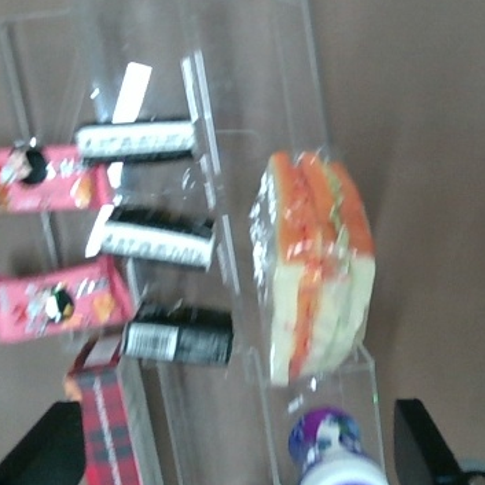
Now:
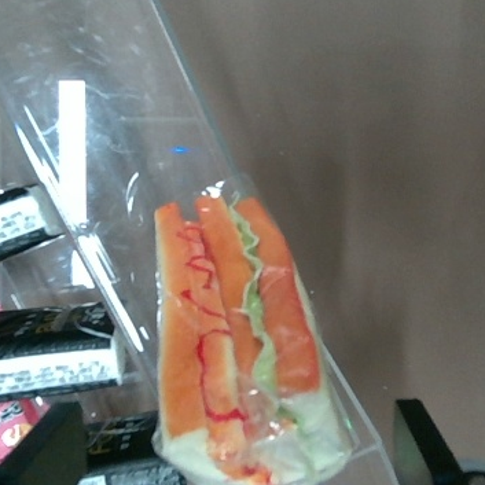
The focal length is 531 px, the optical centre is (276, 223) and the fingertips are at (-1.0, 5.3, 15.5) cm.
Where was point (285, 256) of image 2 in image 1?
[359, 199]
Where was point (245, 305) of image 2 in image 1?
[330, 217]
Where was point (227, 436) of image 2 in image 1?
[312, 274]
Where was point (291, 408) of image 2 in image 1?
[354, 267]
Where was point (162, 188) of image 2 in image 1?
[276, 145]
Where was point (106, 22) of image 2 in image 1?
[267, 30]
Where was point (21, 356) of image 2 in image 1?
[149, 231]
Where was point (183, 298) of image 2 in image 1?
[292, 205]
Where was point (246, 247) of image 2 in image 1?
[332, 189]
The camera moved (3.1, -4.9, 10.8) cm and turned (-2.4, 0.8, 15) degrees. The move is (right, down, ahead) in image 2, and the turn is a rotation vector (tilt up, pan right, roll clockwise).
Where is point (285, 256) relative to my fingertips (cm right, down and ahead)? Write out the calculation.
Match in image 1: (359, 199)
Lens distortion: small
Corrected for the turn = (359, 199) rotated by (2.4, -0.8, -15) degrees = (340, 157)
Shift in y = 157 - 256 = -99 px
Pixels from centre = 157 - 223 = -66 px
Depth = (focal length * move down - pixels from centre * move ahead) / shift = (531 * (-4.9) - (-66) * 10.8) / (-99) = (-2601.9 - (-712.8)) / (-99) = -1889.1 / (-99) = 19.1 cm
Right of the camera = (x - centre x) * depth / focal length = (285 - 276) * 19.1 / 531 = 0.3 cm
Down from the camera = (y - centre y) * depth / focal length = (256 - 223) * 19.1 / 531 = 1.2 cm
From the fingertips = (right, down, depth) - fingertips = (0.3, 1.2, 19.1) - (-1.0, 5.3, 15.5) = (1.3, -4.1, 3.6) cm
Would the fingertips close on that exact spot? no
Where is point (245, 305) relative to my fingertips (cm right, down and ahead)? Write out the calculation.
Match in image 1: (330, 217)
Lens distortion: small
Corrected for the turn = (330, 217) rotated by (2.4, -0.8, -15) degrees = (316, 182)
Shift in y = 182 - 305 = -123 px
Pixels from centre = 182 - 223 = -41 px
Depth = (focal length * move down - pixels from centre * move ahead) / shift = (531 * (-4.9) - (-41) * 10.8) / (-123) = (-2601.9 - (-442.8)) / (-123) = -2159.1 / (-123) = 17.6 cm
Right of the camera = (x - centre x) * depth / focal length = (245 - 276) * 17.6 / 531 = -1.0 cm
Down from the camera = (y - centre y) * depth / focal length = (305 - 223) * 17.6 / 531 = 2.7 cm
From the fingertips = (right, down, depth) - fingertips = (-1.0, 2.7, 17.6) - (-1.0, 5.3, 15.5) = (0.0, -2.6, 2.1) cm
Would the fingertips close on that exact spot? no
